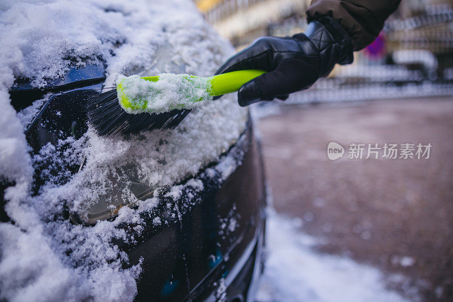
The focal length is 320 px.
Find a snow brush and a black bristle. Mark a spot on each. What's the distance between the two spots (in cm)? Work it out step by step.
Snow brush: at (159, 100), depth: about 51.9 cm
Black bristle: at (125, 120), depth: about 52.5 cm
Offset across the image: about 6.5 cm
Depth offset = 52.5 - 51.9 = 0.6 cm
Distance = sqrt(offset across the image^2 + depth offset^2) = sqrt(6.5^2 + 0.6^2) = 6.5 cm
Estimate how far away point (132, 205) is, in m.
0.50
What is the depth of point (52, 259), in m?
0.43
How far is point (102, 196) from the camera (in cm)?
48.0
